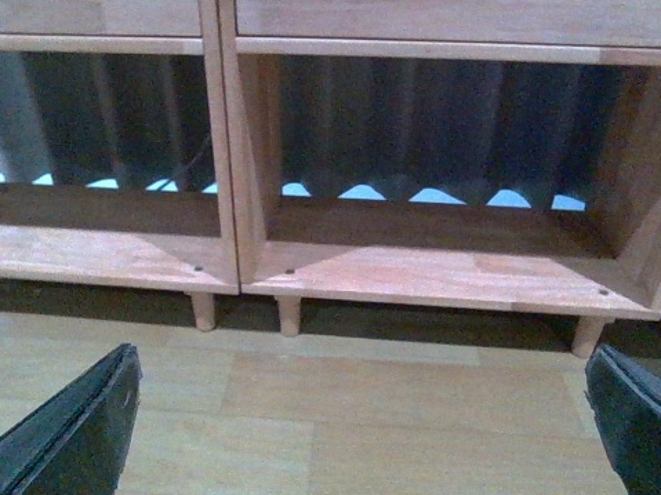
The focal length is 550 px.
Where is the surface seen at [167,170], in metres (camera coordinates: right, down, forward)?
(-0.314, -0.149, 1.049)

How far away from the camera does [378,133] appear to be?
3.254 feet

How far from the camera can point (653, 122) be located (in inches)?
30.85

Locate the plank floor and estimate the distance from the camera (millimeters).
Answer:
(356, 444), 734 millimeters

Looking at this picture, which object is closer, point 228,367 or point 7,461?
point 7,461

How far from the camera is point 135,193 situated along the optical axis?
3.492ft

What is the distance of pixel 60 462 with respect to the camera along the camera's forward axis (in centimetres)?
7.4

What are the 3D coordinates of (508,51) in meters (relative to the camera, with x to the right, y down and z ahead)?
(0.195, -0.215, 0.602)

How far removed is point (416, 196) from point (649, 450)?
3.180 ft

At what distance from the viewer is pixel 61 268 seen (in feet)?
2.82

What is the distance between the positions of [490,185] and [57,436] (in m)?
1.01

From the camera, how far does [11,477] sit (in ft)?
0.22

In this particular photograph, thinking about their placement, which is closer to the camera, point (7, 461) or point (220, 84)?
point (7, 461)

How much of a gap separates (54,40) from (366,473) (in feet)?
2.14

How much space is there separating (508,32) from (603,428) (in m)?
0.58

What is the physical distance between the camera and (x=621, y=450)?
93mm

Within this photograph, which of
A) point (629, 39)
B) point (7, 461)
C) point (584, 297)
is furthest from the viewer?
point (584, 297)

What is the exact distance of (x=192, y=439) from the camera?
0.74m
